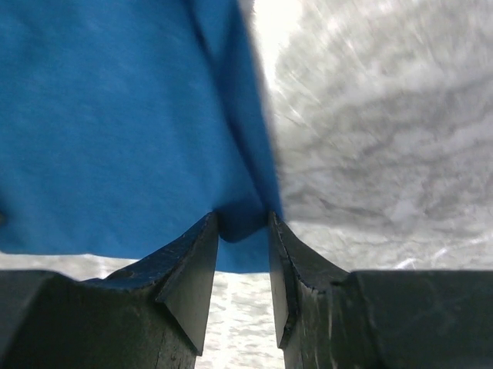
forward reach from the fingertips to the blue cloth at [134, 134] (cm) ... 3.3
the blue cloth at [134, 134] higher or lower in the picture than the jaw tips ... higher
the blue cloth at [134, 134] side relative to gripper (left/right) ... left
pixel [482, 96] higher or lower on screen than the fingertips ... higher
